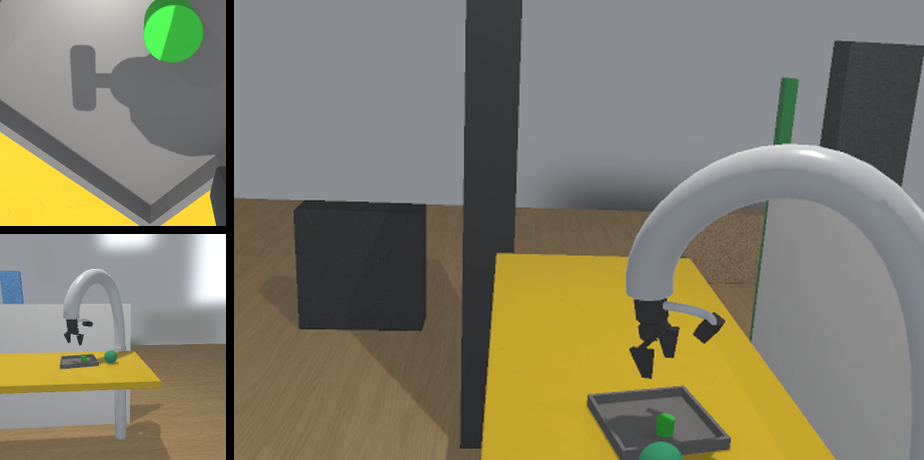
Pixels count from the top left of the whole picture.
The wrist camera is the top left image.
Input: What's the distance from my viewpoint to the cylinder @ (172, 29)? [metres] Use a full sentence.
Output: The cylinder @ (172, 29) is at a depth of 0.153 metres.
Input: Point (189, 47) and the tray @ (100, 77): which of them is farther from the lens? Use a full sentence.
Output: Comparing how far point (189, 47) and the tray @ (100, 77) are from the camera, the farther is the tray @ (100, 77).
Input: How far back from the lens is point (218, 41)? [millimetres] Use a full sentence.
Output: From the lens, point (218, 41) is about 181 millimetres away.
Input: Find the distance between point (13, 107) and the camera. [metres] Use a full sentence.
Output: Looking through the camera, point (13, 107) is about 0.217 metres away.
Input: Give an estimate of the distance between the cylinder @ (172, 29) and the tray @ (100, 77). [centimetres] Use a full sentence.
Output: Taking depth into account, the cylinder @ (172, 29) and the tray @ (100, 77) are 6.2 centimetres apart.
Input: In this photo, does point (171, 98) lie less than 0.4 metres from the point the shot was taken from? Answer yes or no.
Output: Yes
